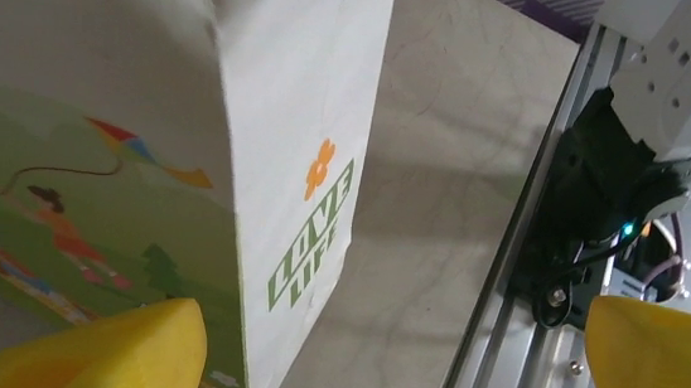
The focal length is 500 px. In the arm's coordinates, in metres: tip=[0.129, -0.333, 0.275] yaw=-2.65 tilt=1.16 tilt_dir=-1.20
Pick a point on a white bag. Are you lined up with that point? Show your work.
White bag: pixel (183, 111)
Where the gripper would land if lowered straight down: below the image
Error right in the image ≈ -0.047 m
Error up in the image ≈ 0.039 m
Image right, in the arm's axes = (cos(yaw), sin(yaw)) = (cos(-2.65), sin(-2.65)) = (-0.882, -0.472)
Image up, in the arm's axes = (-sin(yaw), cos(yaw)) = (0.472, -0.882)
Move = error right × image right + error up × image up = -0.047 × (-0.882, -0.472) + 0.039 × (0.472, -0.882) = (0.060, -0.012) m
Target = tip + move = (0.129, -0.333) + (0.060, -0.012) = (0.189, -0.345) m
Length of the move = √(0.060² + (-0.012)²) = 0.061 m
Lined up (within 0.02 m)? 0.061 ≥ 0.02, so no
